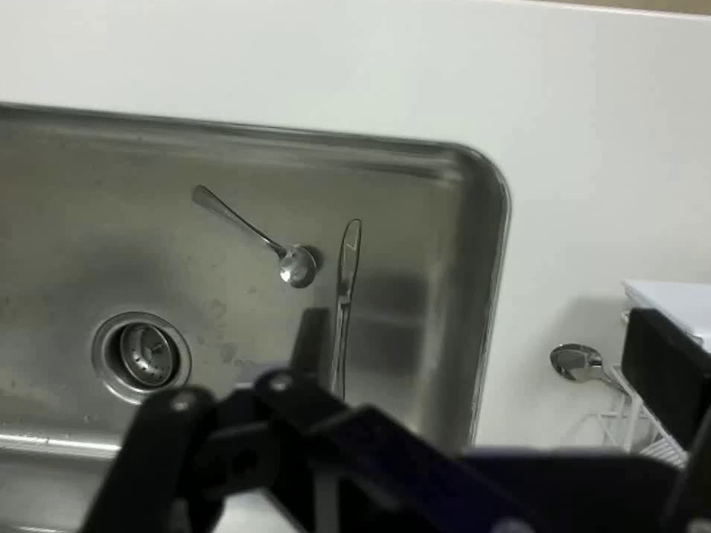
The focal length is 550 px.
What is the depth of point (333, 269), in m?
0.587
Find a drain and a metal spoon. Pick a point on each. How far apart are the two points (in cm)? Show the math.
Drain: at (139, 348), depth ≈ 63.3 cm
Metal spoon: at (295, 258), depth ≈ 58.5 cm
Difference across the image ≈ 21.4 cm
Depth difference = 63.3 - 58.5 = 4.8 cm
Total distance = √(difference across the image² + depth difference²) = √(21.4² + 4.8²) = 21.9 cm
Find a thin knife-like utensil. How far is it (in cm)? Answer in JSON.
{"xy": [354, 228], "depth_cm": 57.2}
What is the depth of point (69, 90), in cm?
41.5
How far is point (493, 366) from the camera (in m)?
0.476
